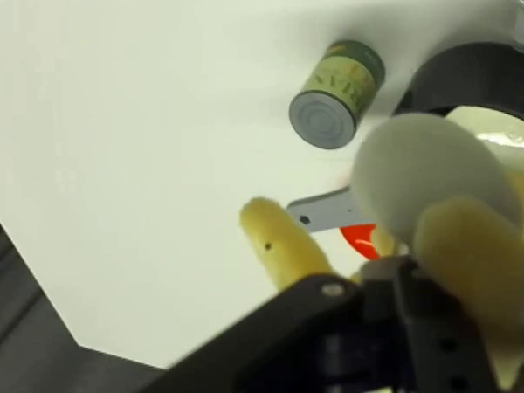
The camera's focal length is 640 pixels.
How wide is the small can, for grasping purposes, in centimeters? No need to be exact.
4
